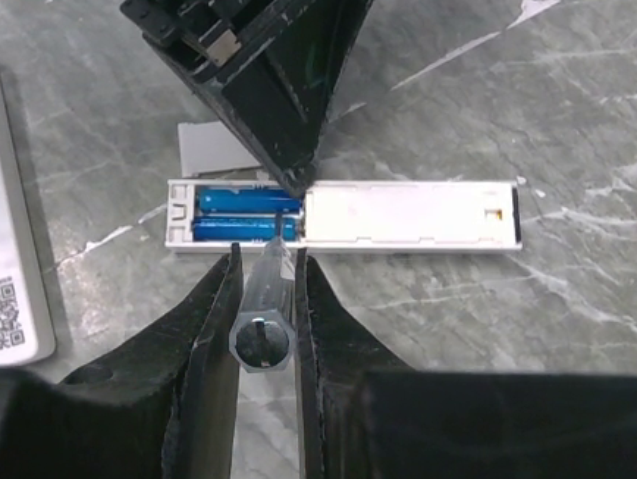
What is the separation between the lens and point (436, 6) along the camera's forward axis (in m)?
0.28

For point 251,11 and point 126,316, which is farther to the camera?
point 126,316

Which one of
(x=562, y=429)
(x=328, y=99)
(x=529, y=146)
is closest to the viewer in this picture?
(x=562, y=429)

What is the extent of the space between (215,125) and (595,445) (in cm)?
25.3

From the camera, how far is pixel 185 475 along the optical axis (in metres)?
0.07

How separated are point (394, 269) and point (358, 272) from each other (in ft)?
0.05

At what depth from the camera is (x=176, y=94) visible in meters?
0.27

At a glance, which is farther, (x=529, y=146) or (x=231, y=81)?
(x=529, y=146)

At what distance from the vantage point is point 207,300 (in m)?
0.11

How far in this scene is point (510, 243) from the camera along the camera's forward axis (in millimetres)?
252

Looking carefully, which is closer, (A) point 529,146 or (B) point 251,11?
(B) point 251,11

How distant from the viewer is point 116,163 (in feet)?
0.87

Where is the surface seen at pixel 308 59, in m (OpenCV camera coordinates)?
(-0.003, -0.064, 0.202)

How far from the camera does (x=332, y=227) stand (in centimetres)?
24.4

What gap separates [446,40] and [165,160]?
15.0cm

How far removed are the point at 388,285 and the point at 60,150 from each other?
0.17 meters

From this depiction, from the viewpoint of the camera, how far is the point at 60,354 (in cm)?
25.2

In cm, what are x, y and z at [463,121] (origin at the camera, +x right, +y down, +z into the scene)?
(6.9, -5.7, 27.7)

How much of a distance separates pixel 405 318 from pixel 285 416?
2.67 inches

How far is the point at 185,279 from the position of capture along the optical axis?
260mm

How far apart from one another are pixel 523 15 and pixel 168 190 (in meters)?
0.20

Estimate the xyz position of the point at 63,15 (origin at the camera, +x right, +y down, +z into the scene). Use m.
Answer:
(-0.128, -0.112, 0.275)

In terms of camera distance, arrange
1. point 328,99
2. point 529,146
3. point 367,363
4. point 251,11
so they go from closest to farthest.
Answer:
1. point 367,363
2. point 251,11
3. point 328,99
4. point 529,146
